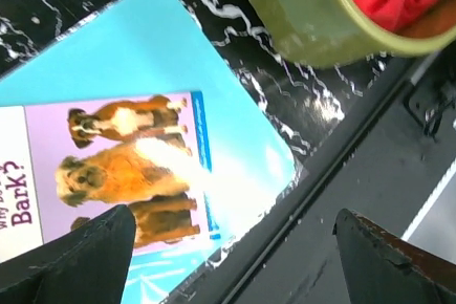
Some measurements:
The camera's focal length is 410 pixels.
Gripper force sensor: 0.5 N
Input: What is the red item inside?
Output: A green container
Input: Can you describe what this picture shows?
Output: An open children's book with pictures of dogs lies on a light blue surface over a dark marbled countertop, near a green container holding something red.
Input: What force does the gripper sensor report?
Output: The gripper force sensor reports 0.5 N.
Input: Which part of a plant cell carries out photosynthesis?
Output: The chloroplast
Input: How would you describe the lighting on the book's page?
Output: Bright, with some glare
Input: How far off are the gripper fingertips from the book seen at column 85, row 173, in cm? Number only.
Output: 27.1
